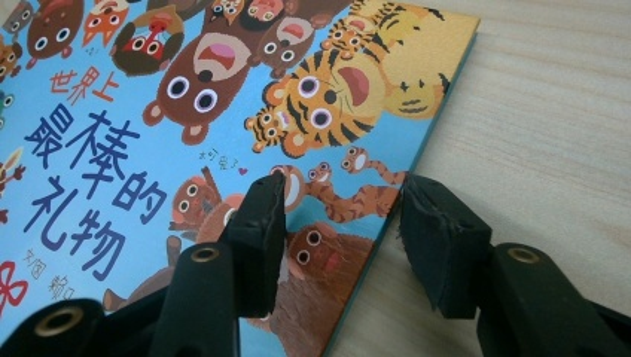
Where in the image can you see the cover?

(x=149, y=112)

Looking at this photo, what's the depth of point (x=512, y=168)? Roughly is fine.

0.11 m

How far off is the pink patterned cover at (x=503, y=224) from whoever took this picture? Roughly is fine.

pink patterned cover not found

